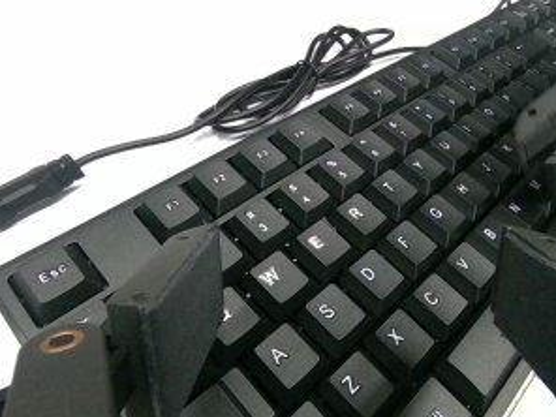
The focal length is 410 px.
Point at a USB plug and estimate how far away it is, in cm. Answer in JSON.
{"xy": [0, 205], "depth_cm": 13.6}
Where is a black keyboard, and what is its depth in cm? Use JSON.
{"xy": [363, 200], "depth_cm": 14.6}
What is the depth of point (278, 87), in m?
0.204
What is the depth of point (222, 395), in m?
0.102
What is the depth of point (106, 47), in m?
0.210
